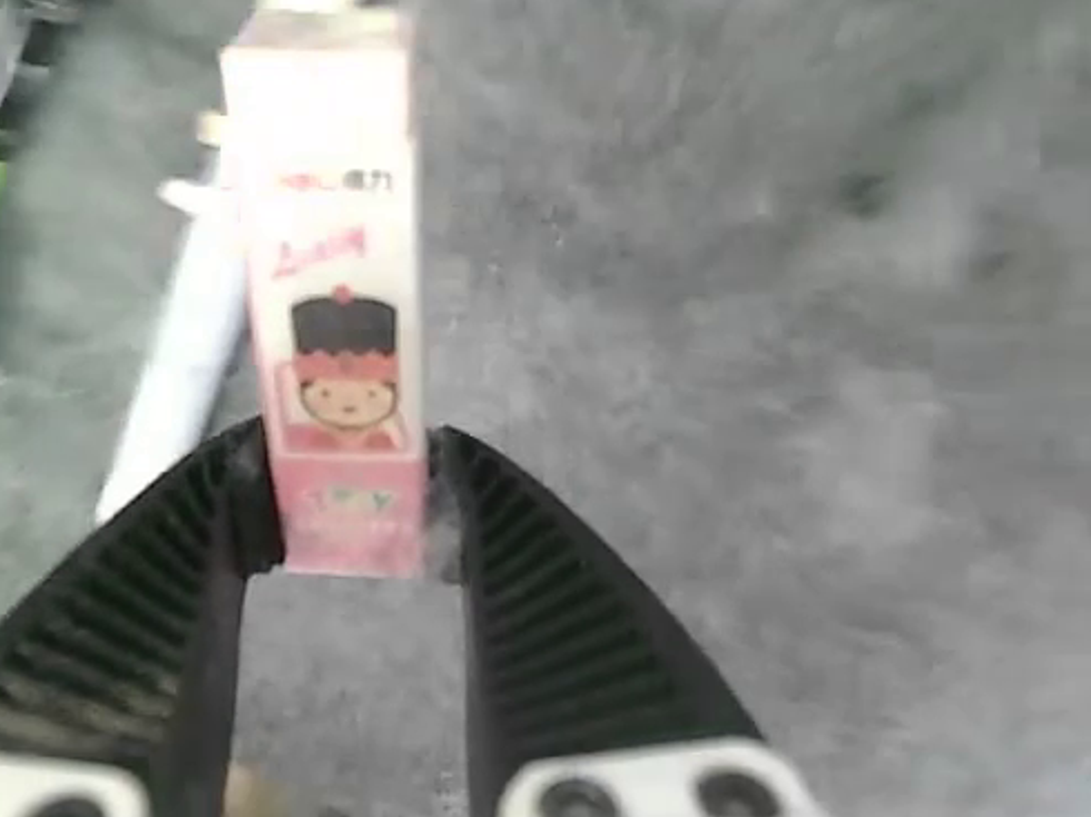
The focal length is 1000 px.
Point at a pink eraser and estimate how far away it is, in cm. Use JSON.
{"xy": [317, 83], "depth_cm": 9.2}
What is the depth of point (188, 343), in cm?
16.8
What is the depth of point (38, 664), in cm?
8.7
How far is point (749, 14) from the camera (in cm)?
14.6
